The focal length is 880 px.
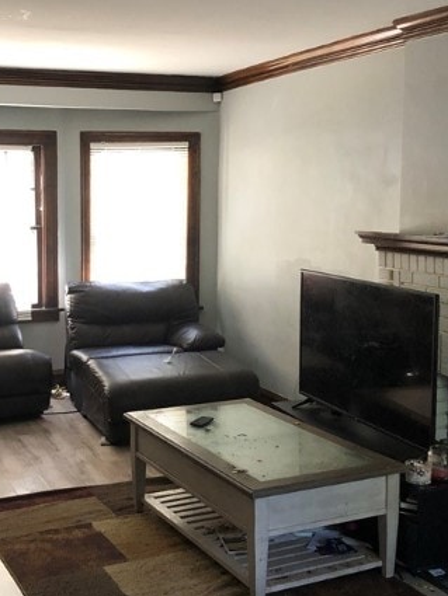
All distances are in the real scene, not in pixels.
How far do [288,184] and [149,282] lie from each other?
1317mm

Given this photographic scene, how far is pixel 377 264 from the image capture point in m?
4.98

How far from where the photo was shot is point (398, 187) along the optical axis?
4806mm

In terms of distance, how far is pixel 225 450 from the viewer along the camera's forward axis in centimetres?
368

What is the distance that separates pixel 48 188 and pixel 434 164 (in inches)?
127

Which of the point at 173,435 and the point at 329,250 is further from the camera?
the point at 329,250

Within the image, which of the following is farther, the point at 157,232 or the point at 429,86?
the point at 157,232

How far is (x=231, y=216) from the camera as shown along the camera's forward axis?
677cm

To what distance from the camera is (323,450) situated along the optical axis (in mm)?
3691

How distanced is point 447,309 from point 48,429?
2.71 m

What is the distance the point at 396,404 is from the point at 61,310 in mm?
3448

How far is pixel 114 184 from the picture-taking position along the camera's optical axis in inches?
266

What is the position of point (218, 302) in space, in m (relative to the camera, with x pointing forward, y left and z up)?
(7.07, 0.05, -0.03)

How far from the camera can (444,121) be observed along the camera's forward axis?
4.25 meters

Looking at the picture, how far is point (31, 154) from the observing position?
6.51 meters

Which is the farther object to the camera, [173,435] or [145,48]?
[145,48]

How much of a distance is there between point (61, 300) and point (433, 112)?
3.41 m

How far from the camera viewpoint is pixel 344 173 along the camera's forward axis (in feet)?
17.2

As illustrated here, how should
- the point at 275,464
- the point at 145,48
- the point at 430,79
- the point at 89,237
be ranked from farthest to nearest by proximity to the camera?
1. the point at 89,237
2. the point at 145,48
3. the point at 430,79
4. the point at 275,464

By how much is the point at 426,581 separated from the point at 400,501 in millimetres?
319

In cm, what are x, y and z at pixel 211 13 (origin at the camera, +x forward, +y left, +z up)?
(414, 6, 134)

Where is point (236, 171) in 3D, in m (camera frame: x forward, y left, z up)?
(6.61, -0.09, 0.95)

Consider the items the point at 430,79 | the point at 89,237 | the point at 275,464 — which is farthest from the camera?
the point at 89,237
